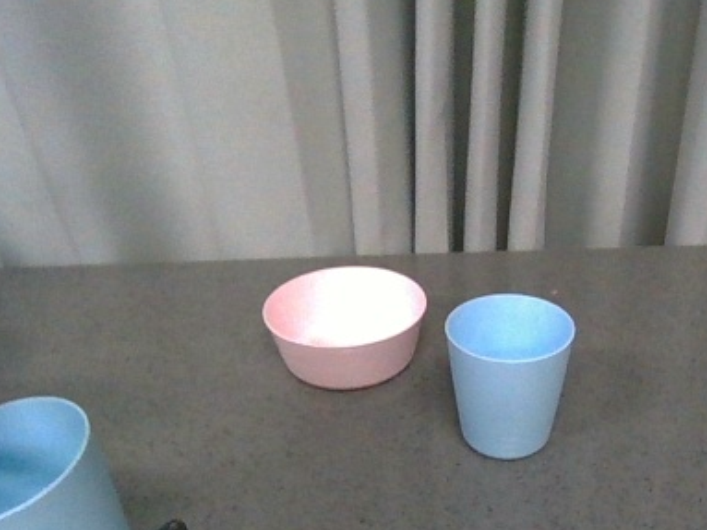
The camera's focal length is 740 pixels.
**Question:** 3 cm of clearance, enough for the cup at (510, 340)? Return a boolean.
**Answer:** False

**Question:** From end to end, how long is the cup at (510, 340)?
**Answer:** About 10.2 cm

